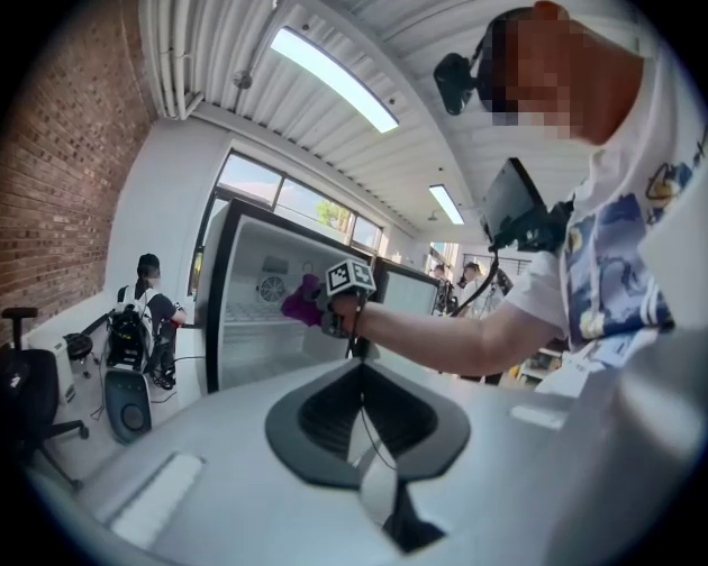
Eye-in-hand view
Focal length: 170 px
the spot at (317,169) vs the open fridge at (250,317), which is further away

the spot at (317,169)

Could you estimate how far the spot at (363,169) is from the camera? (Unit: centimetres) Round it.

234 cm

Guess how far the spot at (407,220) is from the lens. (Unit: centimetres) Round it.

394 cm

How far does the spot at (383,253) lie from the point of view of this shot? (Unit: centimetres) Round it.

389 cm

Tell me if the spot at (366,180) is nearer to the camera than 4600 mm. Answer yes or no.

yes

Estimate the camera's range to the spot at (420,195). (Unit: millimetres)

2705 mm

